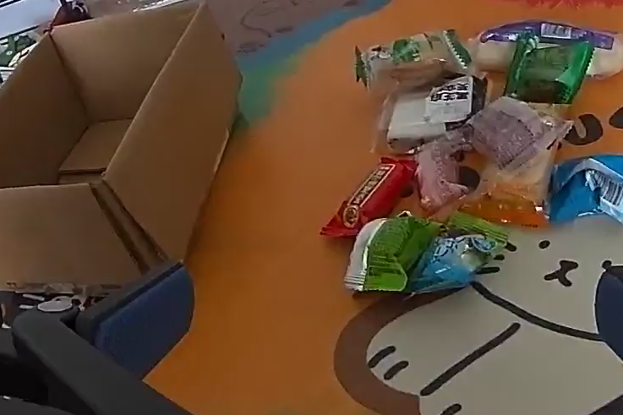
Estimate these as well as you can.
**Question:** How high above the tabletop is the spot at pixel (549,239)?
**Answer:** 0.000 meters

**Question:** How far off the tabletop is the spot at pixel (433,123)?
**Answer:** 0.028 meters

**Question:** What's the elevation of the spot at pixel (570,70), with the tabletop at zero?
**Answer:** 0.027 meters

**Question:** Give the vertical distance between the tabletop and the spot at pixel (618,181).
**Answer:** 0.028 meters

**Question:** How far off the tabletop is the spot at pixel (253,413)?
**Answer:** 0.000 meters

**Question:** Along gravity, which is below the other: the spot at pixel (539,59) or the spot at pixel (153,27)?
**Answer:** The spot at pixel (539,59)

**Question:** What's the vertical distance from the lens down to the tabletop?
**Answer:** 0.276 meters

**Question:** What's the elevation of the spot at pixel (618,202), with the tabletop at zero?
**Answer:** 0.022 meters

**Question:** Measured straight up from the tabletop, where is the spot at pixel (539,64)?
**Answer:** 0.030 meters

